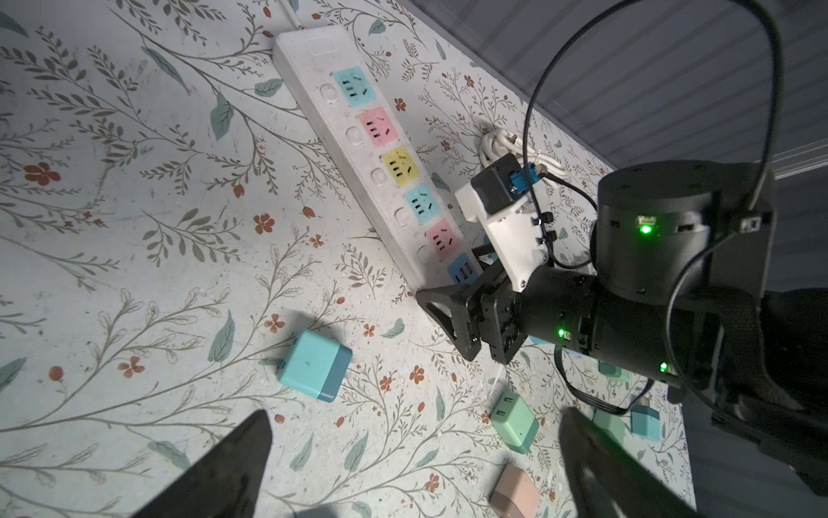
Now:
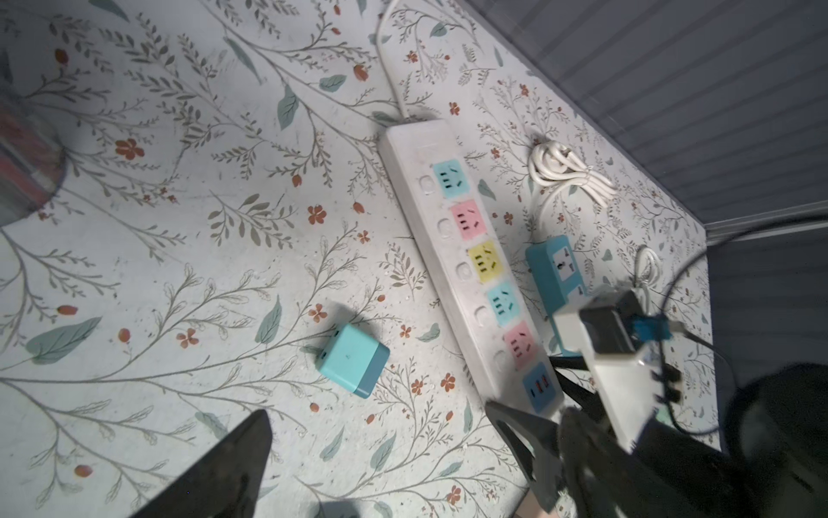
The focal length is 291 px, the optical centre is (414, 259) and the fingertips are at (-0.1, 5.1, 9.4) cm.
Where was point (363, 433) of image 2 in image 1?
[334, 437]
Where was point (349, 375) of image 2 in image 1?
[311, 381]
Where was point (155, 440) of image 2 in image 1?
[103, 478]
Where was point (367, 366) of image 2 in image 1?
[329, 369]
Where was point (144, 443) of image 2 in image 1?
[91, 484]
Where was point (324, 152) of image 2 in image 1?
[267, 159]
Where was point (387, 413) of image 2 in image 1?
[357, 414]
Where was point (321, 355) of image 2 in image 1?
[281, 365]
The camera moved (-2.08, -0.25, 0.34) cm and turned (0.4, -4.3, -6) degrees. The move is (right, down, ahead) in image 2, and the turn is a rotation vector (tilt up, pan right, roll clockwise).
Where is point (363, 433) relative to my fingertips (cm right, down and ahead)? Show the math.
Same point in image 1: (334, 437)
Lens distortion: small
Without the rotation = (334, 437) rotated by (-0.4, 4.3, 6) degrees = (339, 428)
Parallax in x = 339 - 363 = -24 px
Pixels from centre = 339 - 414 = -75 px
Depth = (focal length * move right - pixels from centre * move ahead) / parallax = (291 * (-2.08) - (-75) * 0.34) / (-24) = (-605.28 - (-25.5)) / (-24) = -579.78 / (-24) = 24.2 cm
Right of the camera: about -4.2 cm
Down from the camera: about 13.6 cm
From the fingertips = (right, down, depth) - fingertips = (-4.2, 13.6, 24.2) - (-0.1, 5.1, 9.4) = (-4.1, 8.5, 14.8) cm
Would the fingertips close on that exact spot? no
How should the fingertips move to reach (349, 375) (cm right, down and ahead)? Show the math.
Same point in image 1: (311, 381)
Lens distortion: small
Without the rotation = (311, 381) rotated by (-0.4, 4.3, 6) degrees = (323, 370)
Parallax in x = 323 - 349 = -26 px
Pixels from centre = 323 - 414 = -91 px
Depth = (focal length * move right - pixels from centre * move ahead) / parallax = (291 * (-2.08) - (-91) * 0.34) / (-26) = (-605.28 - (-30.94)) / (-26) = -574.34 / (-26) = 22.1 cm
Right of the camera: about -5.0 cm
Down from the camera: about 8.3 cm
From the fingertips = (right, down, depth) - fingertips = (-5.0, 8.3, 22.1) - (-0.1, 5.1, 9.4) = (-4.9, 3.2, 12.7) cm
Would the fingertips close on that exact spot? no
